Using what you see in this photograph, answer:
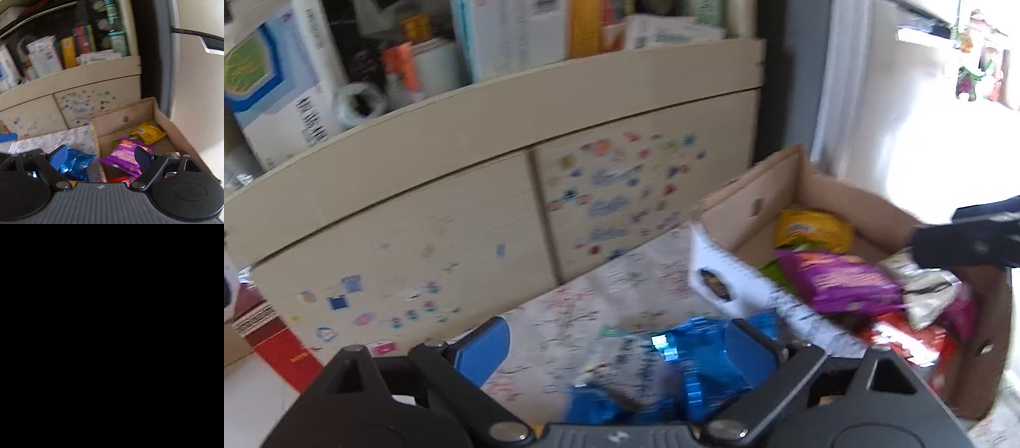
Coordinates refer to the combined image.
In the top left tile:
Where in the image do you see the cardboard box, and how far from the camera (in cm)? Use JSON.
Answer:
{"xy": [165, 119], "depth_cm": 32.1}

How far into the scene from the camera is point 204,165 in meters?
0.187

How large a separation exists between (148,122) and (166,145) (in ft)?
0.323

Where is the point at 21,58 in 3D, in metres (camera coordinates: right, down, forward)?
(-0.316, -0.198, 0.340)

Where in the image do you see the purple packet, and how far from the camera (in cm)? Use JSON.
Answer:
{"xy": [125, 155], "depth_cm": 24.9}

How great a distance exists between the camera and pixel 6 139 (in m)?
0.196

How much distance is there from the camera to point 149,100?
0.355m

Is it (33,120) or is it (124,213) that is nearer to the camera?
(124,213)

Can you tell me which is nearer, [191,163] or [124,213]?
[124,213]

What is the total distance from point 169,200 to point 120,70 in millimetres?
346

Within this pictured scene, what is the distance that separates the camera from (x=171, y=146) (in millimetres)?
302

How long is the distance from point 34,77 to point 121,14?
1.061ft

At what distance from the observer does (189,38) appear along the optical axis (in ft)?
0.711

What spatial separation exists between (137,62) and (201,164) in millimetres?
304

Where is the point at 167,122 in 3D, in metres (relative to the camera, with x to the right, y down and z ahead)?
(0.147, 0.027, 0.315)

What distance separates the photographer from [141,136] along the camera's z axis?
12.77 inches

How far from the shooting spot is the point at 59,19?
29.9 cm

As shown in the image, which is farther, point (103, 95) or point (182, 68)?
point (103, 95)

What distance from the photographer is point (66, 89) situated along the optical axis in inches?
13.97
